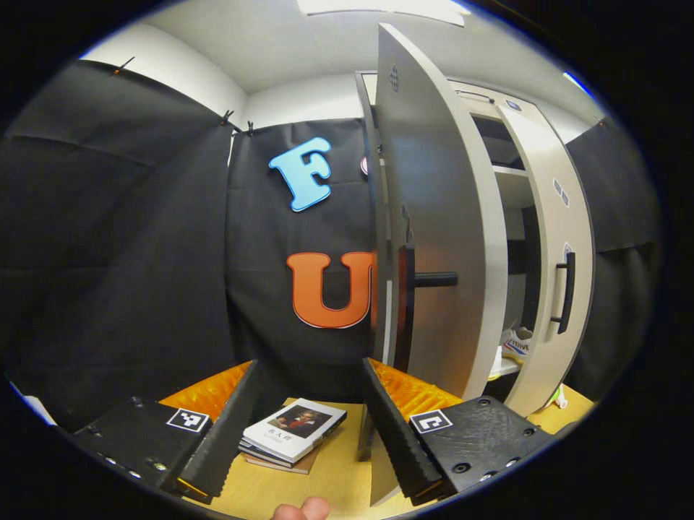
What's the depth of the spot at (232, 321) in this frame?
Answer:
about 72 centimetres
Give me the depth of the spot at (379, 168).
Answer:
about 32 centimetres
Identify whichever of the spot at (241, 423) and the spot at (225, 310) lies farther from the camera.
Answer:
the spot at (225, 310)
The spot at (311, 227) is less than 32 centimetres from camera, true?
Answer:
no
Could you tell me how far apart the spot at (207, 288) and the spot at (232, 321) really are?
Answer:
about 18 centimetres
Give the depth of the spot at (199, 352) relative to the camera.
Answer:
about 56 centimetres
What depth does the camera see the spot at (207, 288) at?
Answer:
about 63 centimetres
